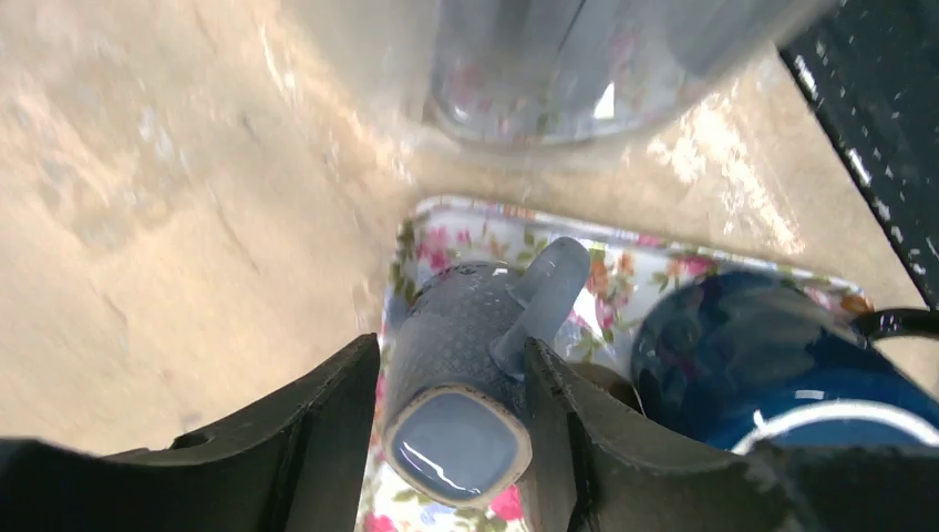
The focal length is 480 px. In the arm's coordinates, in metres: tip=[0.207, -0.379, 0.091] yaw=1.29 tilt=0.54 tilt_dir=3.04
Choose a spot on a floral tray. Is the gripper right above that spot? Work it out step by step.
Floral tray: at (457, 229)
Going straight down, the gripper lands at: (451, 348)
Gap right in the picture ≈ -0.008 m
Gap up in the picture ≈ 0.020 m
Picture right, in the arm's axes = (cos(yaw), sin(yaw)) = (cos(1.29), sin(1.29)) = (0.277, 0.961)
Picture up, in the arm's axes = (-sin(yaw), cos(yaw)) = (-0.961, 0.277)
Move = gap right * picture right + gap up * picture up = -0.008 * (0.277, 0.961) + 0.020 * (-0.961, 0.277) = (-0.021, -0.002) m
Target = tip + move = (0.207, -0.379) + (-0.021, -0.002) = (0.186, -0.381) m
Length of the move = sqrt((-0.021)^2 + (-0.002)^2) = 0.021 m
Lined up (within 0.02 m)? 0.021 >= 0.02, so no
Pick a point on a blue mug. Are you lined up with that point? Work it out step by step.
Blue mug: at (754, 370)
Going straight down, the gripper lands at: (451, 348)
Gap right in the picture ≈ 0.097 m
Gap up in the picture ≈ -0.006 m
Picture right, in the arm's axes = (cos(yaw), sin(yaw)) = (cos(1.29), sin(1.29)) = (0.277, 0.961)
Picture up, in the arm's axes = (-sin(yaw), cos(yaw)) = (-0.961, 0.277)
Move = gap right * picture right + gap up * picture up = 0.097 * (0.277, 0.961) + (-0.006) * (-0.961, 0.277) = (0.033, 0.092) m
Target = tip + move = (0.207, -0.379) + (0.033, 0.092) = (0.240, -0.287) m
Length of the move = sqrt(0.033^2 + 0.092^2) = 0.098 m
Lined up (within 0.02 m)? 0.098 >= 0.02, so no
